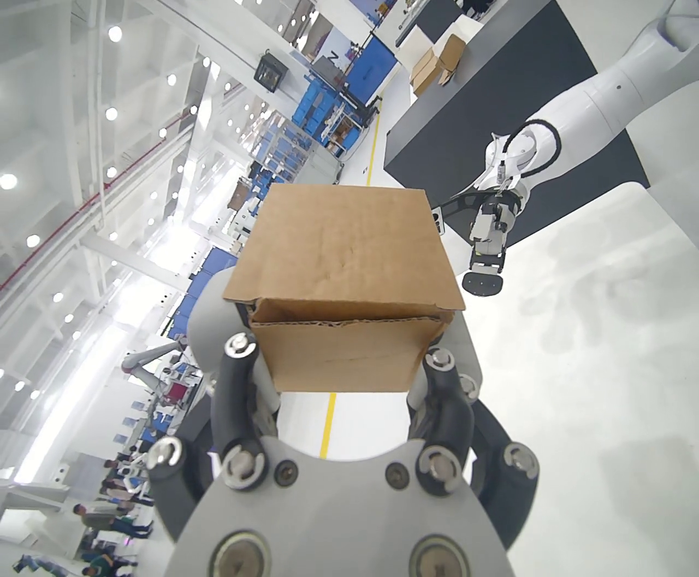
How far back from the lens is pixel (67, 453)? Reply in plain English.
The camera is separated from pixel (67, 453) by 5.42m.
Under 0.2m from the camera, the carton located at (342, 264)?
Yes
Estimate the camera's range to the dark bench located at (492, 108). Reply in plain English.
The dark bench located at (492, 108) sits 0.89m from the camera.
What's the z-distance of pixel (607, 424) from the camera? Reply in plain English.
From the viewpoint of this photo, pixel (607, 424) is 0.38m away.
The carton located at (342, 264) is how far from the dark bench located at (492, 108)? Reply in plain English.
The actual distance between the dark bench located at (492, 108) and the carton located at (342, 264) is close to 1.15m.
